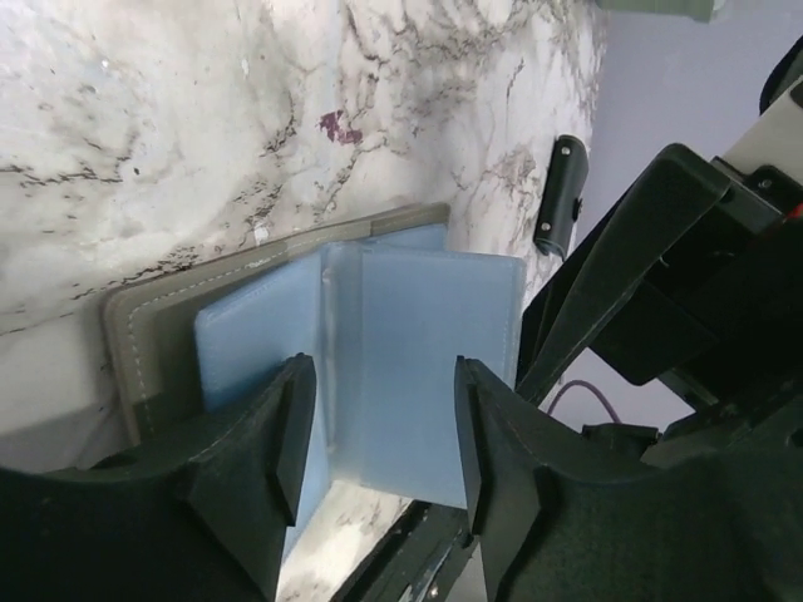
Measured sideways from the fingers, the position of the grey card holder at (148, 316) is 5.1cm to the left.
